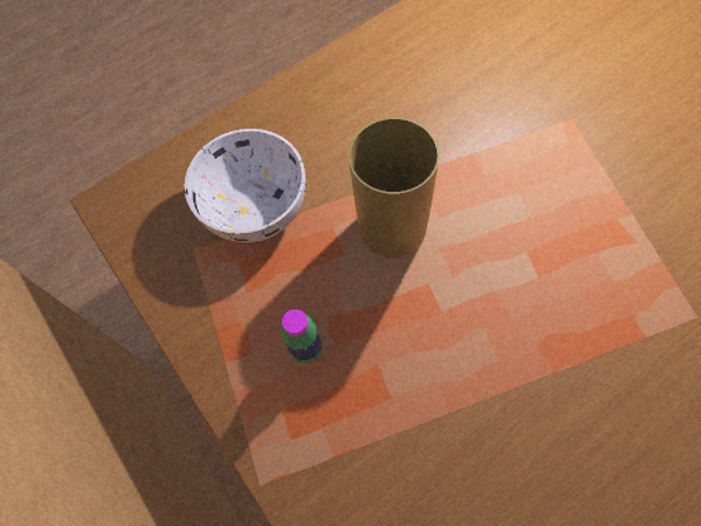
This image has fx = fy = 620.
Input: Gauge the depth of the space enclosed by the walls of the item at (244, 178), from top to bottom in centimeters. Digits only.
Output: 8
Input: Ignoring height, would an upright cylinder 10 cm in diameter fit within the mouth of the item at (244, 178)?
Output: yes
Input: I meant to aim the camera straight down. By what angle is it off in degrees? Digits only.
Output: 24
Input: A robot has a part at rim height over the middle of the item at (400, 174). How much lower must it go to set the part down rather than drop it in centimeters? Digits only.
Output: 19
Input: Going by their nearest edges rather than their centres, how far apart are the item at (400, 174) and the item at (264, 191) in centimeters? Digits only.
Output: 7
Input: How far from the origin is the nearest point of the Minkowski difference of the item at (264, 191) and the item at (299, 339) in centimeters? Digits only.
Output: 13
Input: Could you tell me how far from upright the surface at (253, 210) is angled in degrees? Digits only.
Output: 90
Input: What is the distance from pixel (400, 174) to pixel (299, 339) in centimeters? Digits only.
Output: 28
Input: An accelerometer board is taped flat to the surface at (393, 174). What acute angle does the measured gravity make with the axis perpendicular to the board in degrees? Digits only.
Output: 88
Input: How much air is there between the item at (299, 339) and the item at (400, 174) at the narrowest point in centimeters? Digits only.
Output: 14
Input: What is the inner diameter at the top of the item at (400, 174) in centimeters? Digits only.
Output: 10
